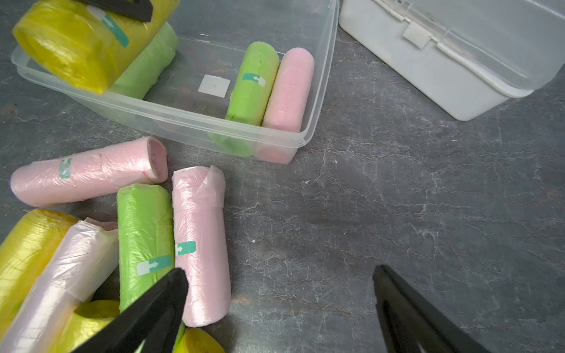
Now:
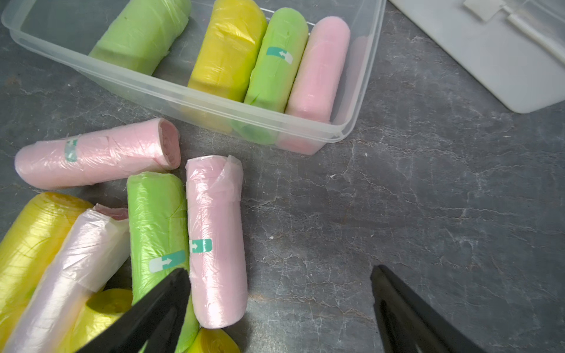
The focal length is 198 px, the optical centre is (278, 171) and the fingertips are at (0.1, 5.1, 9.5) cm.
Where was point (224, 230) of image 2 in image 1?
[207, 232]
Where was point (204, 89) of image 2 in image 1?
[189, 109]
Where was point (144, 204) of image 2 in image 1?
[133, 212]
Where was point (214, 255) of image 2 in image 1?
[198, 255]
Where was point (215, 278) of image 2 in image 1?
[199, 277]
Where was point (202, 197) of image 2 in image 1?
[187, 203]
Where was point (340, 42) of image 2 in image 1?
[306, 68]
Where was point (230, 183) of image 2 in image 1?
[212, 190]
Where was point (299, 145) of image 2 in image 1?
[275, 155]
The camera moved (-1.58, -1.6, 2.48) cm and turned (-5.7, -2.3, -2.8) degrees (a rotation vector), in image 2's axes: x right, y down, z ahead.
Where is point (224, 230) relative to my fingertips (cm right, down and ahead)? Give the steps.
In image 1: (207, 232)
Lens distortion: small
With the camera's turn undone = (207, 232) rotated by (5.7, 2.3, 2.8) degrees = (215, 207)
Parallax in y = 207 − 230 = -23 px
Pixels from centre = 207 − 171 = 36 px
Depth = (focal length × move down − pixels from centre × move ahead) / parallax = (198 × (-1.6) − 36 × 2.48) / (-23) = (-316.8 − 89.28) / (-23) = -406.08 / (-23) = 17.7 cm
Right of the camera ≈ -4.8 cm
Down from the camera ≈ 4.9 cm
Offset = (right, down, depth) − fingertips = (-4.8, 4.9, 17.7) − (0.1, 5.1, 9.5) = (-4.9, -0.2, 8.2) cm
Between the fingers? no
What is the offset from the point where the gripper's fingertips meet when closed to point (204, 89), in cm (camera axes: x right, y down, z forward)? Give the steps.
In image 1: (189, 109)
Lens distortion: small
With the camera's turn undone = (189, 109) rotated by (5.7, 2.3, 2.8) degrees = (199, 84)
Parallax in x = 199 − 204 = -5 px, too small to triangulate
Depth ≈ 20.2 cm
Right of the camera ≈ -7.5 cm
Down from the camera ≈ -7.8 cm
Offset = (right, down, depth) − fingertips = (-7.5, -7.8, 20.2) − (0.1, 5.1, 9.5) = (-7.6, -12.9, 10.7) cm
Between the fingers? no
